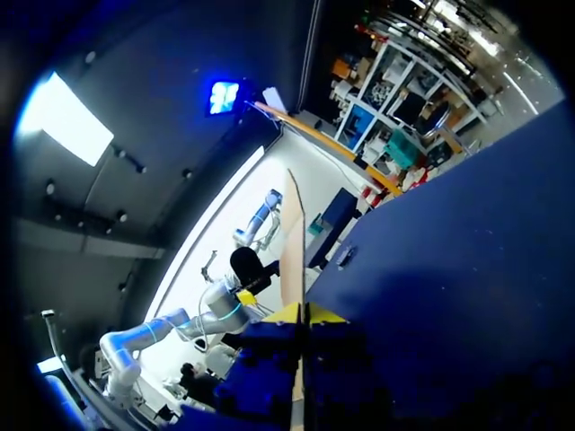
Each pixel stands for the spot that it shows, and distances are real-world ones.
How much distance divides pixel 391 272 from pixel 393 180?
3.029m

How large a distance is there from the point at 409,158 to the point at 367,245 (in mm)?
2296

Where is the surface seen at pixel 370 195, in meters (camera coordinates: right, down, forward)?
(1.377, -0.701, 3.495)

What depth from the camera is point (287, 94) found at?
2.960 m

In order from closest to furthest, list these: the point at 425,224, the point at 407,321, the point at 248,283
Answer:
the point at 407,321 < the point at 425,224 < the point at 248,283

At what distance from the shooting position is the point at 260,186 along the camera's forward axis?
3.420 m

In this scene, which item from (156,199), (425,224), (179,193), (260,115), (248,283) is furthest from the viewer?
(260,115)

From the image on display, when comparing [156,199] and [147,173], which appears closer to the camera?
[147,173]

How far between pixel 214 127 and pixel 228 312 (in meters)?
3.239

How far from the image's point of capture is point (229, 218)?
3.292 meters

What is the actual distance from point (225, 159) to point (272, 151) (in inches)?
38.41

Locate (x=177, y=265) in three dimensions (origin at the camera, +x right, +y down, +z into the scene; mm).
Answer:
(-2283, 638, 2905)

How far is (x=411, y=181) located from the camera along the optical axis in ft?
7.119

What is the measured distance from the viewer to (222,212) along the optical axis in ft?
10.823

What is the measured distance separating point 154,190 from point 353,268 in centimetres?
320.8

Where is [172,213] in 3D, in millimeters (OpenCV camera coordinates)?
(-2543, -348, 3081)

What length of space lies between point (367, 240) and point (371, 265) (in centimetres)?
15.4

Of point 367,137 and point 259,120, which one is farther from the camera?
point 259,120

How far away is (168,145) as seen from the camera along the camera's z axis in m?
2.018

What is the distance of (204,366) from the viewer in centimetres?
273.9

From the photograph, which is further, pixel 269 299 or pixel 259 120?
pixel 259 120

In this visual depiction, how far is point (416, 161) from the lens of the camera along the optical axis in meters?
2.146

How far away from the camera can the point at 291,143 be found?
3.609m
